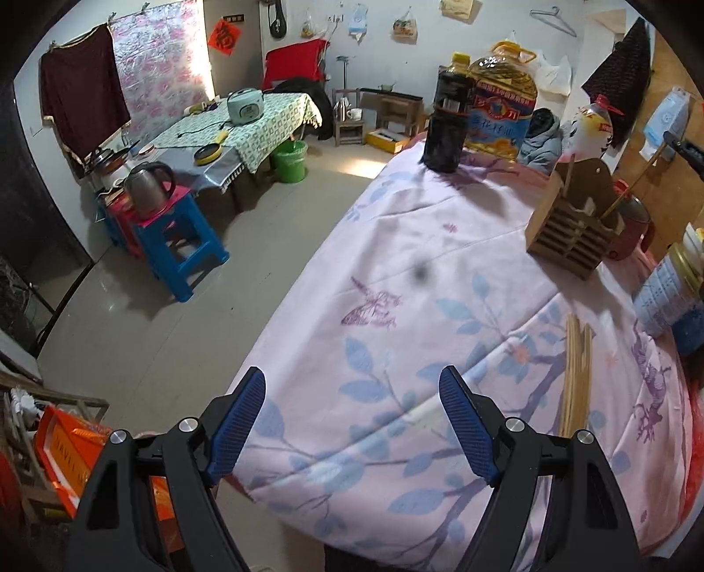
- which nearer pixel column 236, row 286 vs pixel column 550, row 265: Pixel column 550, row 265.
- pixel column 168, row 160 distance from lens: 114.1 cm.
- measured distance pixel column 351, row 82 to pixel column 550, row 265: 270.2 cm.
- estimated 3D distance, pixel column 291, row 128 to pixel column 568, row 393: 189.2 cm.
